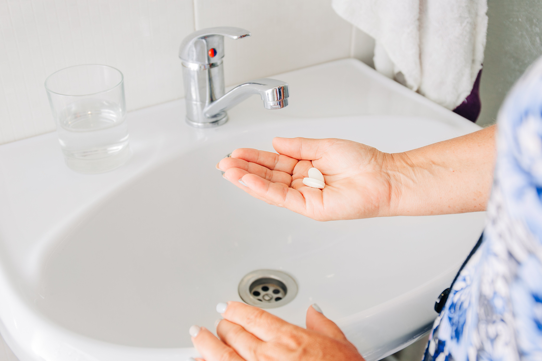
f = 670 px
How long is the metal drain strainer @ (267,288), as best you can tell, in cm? About 6.0cm
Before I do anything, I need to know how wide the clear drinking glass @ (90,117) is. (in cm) About 6.8cm
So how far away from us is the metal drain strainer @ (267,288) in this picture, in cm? About 69.8cm
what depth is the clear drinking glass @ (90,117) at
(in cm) About 65.4cm
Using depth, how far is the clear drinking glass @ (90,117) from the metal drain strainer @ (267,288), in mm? About 248mm
